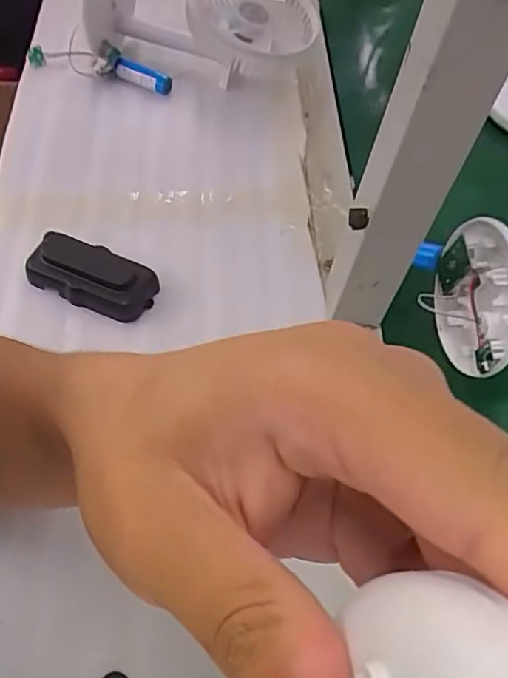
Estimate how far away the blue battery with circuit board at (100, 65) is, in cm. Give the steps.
Edge pixels: (29, 49), (172, 80)
True span ≈ 16.5 cm
Span in the image = √((172 - 29)² + (80 - 49)²) = 146 px
Focal length ≈ 570 px
Distance from the camera = focal length · true span / span in the image = 570 · 16.5 / 146 = 64.4 cm
